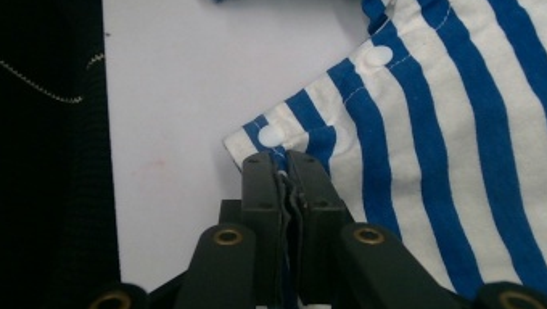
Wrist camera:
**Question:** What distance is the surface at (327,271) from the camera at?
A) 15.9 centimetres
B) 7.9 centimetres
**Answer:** B

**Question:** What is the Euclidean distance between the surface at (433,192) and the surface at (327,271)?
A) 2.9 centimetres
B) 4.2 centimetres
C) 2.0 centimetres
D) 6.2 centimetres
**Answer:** D

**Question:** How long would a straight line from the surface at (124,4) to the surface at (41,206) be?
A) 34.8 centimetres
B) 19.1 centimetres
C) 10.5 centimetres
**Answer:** C

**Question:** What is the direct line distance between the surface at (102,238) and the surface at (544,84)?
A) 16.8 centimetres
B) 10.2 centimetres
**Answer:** A

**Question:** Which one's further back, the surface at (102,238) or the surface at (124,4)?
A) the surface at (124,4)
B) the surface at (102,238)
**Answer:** A

